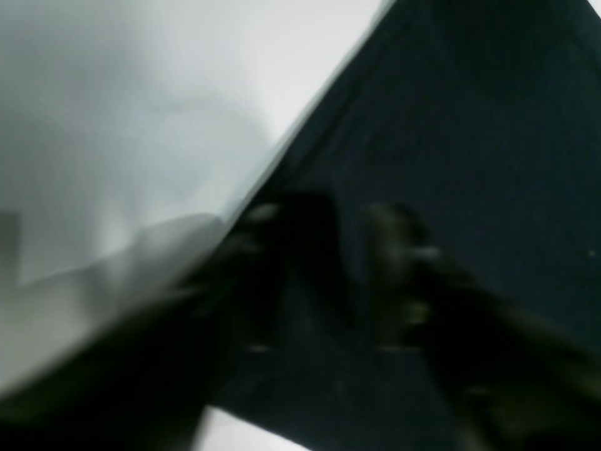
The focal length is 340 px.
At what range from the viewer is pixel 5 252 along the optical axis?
0.488 ft

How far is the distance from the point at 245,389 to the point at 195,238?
0.076m

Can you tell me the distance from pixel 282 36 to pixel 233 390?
0.575ft

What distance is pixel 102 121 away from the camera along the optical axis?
0.518 feet

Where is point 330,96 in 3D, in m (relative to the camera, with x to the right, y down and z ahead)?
(0.017, -0.071, 0.188)

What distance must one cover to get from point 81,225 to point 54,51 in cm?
7.4

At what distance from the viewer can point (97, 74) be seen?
157 millimetres

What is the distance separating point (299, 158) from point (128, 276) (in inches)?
3.83

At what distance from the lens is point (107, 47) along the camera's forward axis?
0.157 m

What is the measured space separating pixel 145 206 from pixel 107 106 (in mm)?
46

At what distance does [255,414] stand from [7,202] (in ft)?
0.461

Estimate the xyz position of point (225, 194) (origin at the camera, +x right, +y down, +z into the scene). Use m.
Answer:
(-0.035, -0.015, 0.169)

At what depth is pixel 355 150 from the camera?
0.622 feet

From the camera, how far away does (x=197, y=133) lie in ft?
0.546

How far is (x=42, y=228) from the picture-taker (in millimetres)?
152

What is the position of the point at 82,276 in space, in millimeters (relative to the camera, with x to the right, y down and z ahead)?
(-93, 22, 154)

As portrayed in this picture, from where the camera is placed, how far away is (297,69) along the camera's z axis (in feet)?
0.580

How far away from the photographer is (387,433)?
0.158 metres
